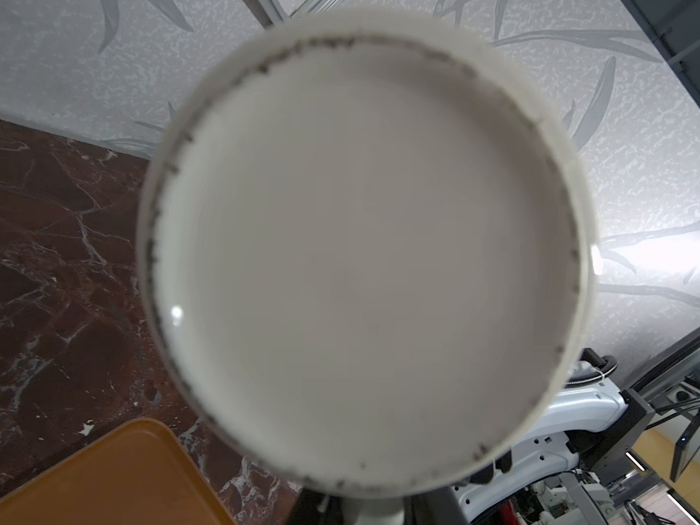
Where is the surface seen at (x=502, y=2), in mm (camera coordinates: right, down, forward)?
(318, -504, 652)

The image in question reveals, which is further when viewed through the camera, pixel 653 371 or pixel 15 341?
pixel 653 371

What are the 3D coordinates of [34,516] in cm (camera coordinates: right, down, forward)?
(-23.0, 17.5, 26.1)

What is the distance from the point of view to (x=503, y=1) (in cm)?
65.1

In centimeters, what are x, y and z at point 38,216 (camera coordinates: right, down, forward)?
(-37.3, -5.2, 42.8)

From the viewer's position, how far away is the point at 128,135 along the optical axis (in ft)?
2.279

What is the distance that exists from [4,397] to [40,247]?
0.577 feet

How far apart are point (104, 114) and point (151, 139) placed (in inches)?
4.59

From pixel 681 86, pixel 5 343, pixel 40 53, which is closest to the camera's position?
pixel 5 343

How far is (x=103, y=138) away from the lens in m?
0.662

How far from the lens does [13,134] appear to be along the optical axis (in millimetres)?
477

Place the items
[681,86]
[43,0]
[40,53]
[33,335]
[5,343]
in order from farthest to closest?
[681,86]
[40,53]
[43,0]
[33,335]
[5,343]

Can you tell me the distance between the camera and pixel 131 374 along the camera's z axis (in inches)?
15.49

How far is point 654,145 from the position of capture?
0.621m

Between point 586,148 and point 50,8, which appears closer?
point 50,8

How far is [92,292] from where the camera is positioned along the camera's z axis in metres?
0.421

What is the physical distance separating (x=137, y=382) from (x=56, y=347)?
0.081 metres

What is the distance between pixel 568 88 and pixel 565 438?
63.0cm

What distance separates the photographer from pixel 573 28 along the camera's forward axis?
631 millimetres

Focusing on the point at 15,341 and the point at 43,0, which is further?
the point at 43,0

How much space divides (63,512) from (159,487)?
7.7 cm

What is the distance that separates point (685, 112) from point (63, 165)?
1.108 m

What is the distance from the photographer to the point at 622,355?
26.63 inches
